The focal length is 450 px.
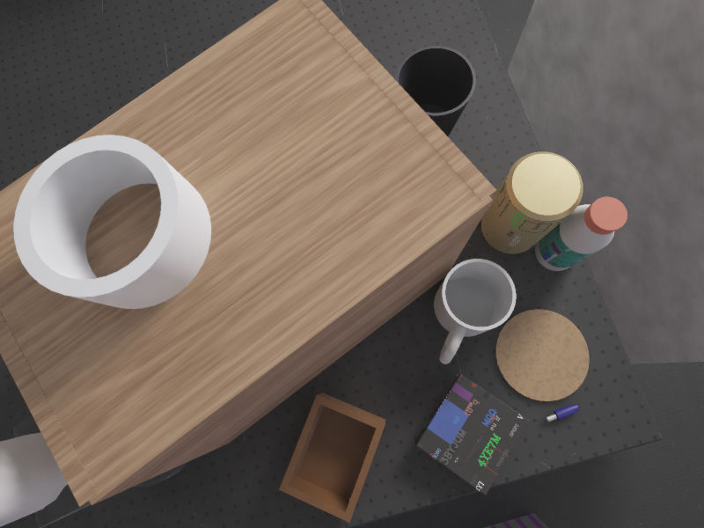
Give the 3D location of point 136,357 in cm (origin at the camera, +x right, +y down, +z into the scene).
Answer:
(-13.3, 5.8, 28.0)

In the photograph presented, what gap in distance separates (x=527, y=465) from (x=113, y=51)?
0.72 metres

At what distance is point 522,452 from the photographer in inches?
18.18

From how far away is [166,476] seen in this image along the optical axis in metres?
0.45

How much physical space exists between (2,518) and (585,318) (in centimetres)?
52.5

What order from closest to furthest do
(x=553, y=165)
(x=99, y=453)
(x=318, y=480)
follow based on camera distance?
(x=99, y=453)
(x=553, y=165)
(x=318, y=480)

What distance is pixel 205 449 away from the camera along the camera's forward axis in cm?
39.5

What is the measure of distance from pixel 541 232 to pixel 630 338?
2.901 ft

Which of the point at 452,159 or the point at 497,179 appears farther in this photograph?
the point at 497,179

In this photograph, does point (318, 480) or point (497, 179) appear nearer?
point (318, 480)

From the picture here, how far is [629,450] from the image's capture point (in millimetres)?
1178

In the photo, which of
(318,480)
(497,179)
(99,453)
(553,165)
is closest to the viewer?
(99,453)

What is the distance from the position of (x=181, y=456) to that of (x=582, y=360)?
394 millimetres

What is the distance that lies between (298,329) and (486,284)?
0.28 meters

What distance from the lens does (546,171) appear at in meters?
0.40

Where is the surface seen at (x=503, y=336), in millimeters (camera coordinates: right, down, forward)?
(163, 78, 485)

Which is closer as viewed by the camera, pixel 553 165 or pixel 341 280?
pixel 341 280

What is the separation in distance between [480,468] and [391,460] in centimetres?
9.0

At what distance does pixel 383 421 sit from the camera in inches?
17.63

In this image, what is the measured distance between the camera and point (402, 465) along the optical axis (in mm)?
468

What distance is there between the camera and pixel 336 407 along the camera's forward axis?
445 mm

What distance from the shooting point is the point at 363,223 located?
0.947ft

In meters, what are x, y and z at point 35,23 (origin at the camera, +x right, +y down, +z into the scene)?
(-0.445, -0.338, 0.637)
